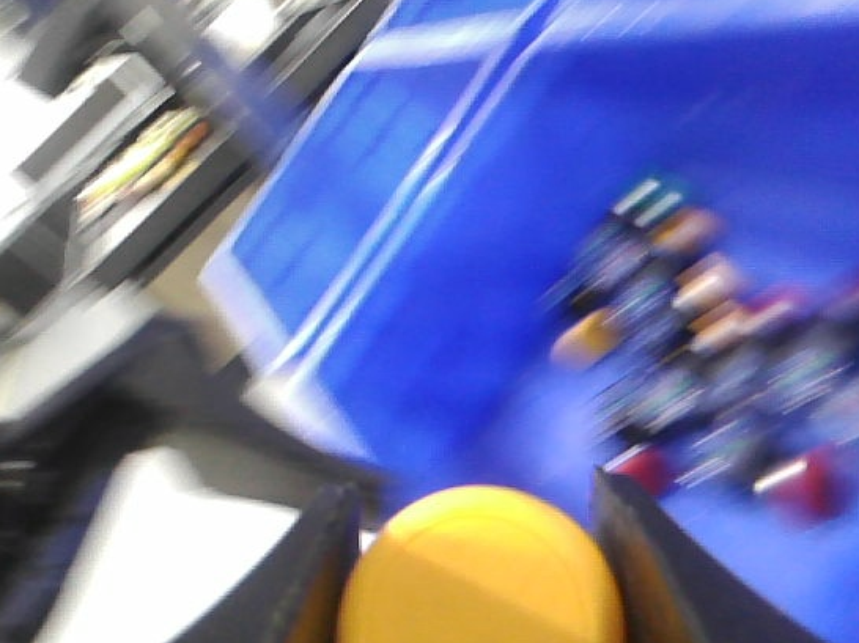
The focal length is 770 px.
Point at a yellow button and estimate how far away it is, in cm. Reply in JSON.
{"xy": [482, 612], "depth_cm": 9.6}
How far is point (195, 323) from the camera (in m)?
0.24
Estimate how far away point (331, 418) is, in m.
0.58
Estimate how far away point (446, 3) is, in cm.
96.2
